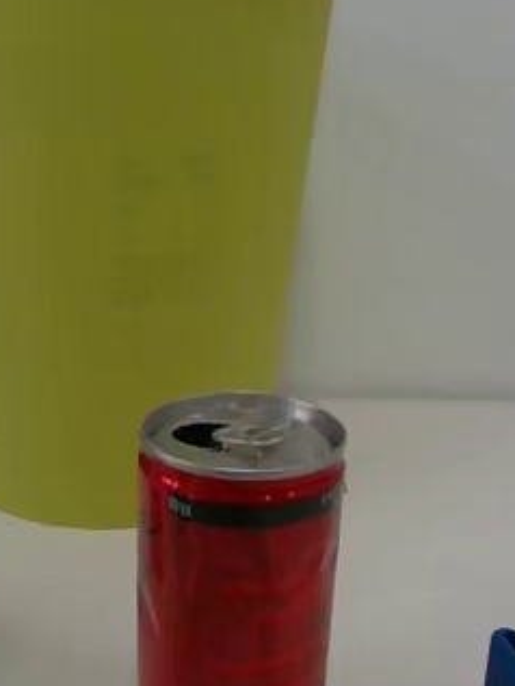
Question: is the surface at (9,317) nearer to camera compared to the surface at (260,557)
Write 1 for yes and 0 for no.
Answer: 0

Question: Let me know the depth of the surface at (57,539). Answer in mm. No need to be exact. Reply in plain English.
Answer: The surface at (57,539) sits about 361mm away.

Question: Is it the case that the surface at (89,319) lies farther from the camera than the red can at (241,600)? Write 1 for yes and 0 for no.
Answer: 1

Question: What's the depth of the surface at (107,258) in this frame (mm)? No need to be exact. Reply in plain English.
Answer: Around 332mm.

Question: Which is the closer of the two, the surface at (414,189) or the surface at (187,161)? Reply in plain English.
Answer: Pretty sure it's the surface at (187,161).

